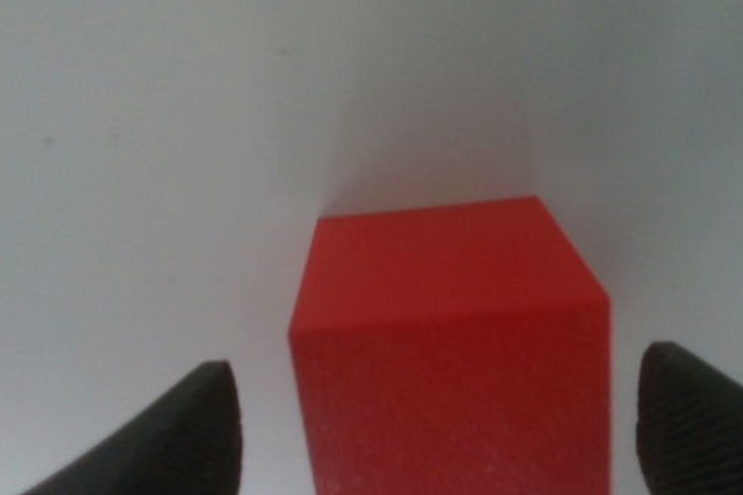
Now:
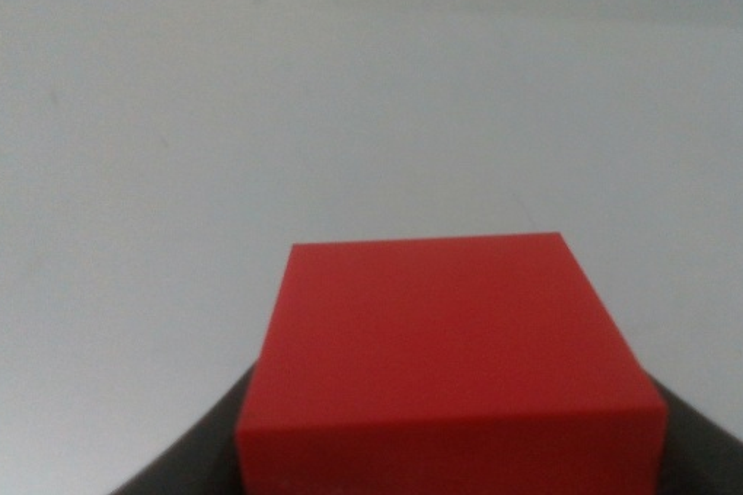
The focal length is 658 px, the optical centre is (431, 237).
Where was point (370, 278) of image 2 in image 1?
moved
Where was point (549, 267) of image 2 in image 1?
moved
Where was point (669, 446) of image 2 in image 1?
on the gripper
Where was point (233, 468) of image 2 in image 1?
on the gripper
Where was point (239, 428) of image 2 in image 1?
on the gripper
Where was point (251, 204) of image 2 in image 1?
out of view
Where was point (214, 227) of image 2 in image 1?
out of view
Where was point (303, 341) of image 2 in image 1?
on the gripper
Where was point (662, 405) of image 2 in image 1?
on the gripper
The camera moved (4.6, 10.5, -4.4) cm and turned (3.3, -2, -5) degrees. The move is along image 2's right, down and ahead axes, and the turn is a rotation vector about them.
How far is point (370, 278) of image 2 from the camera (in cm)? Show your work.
Match in image 1: it moved, so can't triangulate
Estimated depth ≈ 11.3 cm
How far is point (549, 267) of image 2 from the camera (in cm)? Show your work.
Match in image 1: it moved, so can't triangulate
Estimated depth ≈ 12.6 cm
